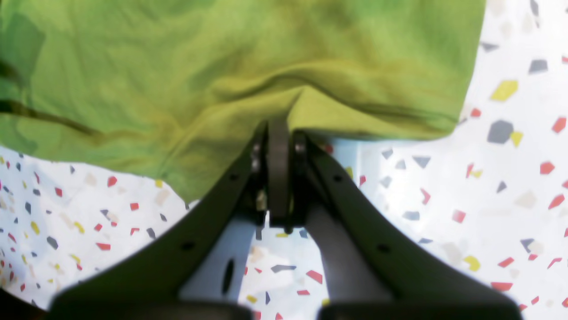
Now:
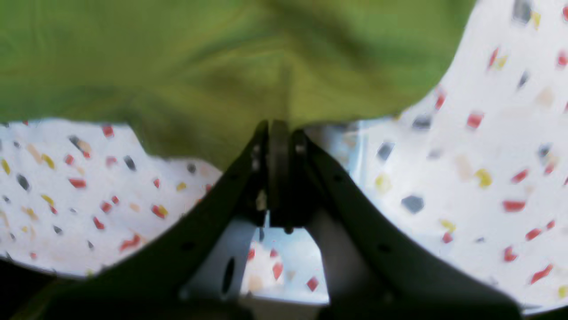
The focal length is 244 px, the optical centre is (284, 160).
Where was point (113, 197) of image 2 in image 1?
hidden
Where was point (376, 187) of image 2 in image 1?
hidden
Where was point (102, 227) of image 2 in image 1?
hidden
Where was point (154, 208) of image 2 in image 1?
hidden
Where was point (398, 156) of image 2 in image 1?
hidden
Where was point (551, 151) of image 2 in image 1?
[533, 242]
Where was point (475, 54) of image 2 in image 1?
[457, 161]
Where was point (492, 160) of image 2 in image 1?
[478, 248]
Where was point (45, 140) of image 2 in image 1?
[77, 209]
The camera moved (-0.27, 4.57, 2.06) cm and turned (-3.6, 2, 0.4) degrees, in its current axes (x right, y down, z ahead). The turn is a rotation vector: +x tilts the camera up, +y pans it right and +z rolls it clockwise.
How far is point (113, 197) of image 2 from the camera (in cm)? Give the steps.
Match in image 1: hidden, so can't triangulate
Depth: about 18.9 cm
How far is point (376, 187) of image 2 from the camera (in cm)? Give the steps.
Match in image 1: hidden, so can't triangulate
Depth: about 15.6 cm
